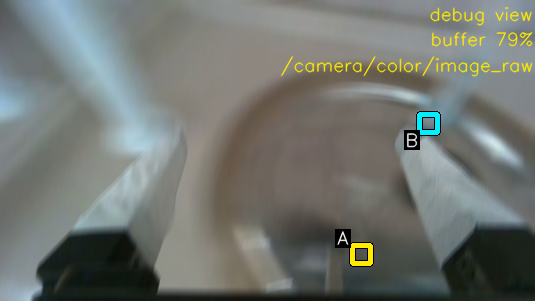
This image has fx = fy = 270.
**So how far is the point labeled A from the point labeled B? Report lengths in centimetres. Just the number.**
15.8

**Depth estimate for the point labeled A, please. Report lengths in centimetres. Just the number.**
20.0

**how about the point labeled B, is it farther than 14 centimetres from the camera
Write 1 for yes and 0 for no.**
1

